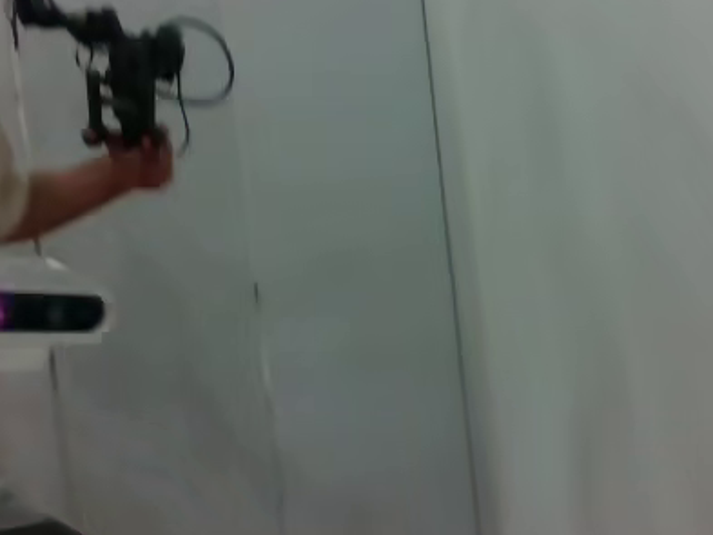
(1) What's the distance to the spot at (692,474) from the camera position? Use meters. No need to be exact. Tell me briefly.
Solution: The depth is 1.2 m.
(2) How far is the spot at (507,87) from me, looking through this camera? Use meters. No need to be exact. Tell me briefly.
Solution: It's roughly 1.4 m from the lens.
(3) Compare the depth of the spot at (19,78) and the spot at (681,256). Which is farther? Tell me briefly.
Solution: I'd go with the spot at (19,78).
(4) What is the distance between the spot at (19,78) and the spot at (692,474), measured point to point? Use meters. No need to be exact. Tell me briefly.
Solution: 1.0 m or so.
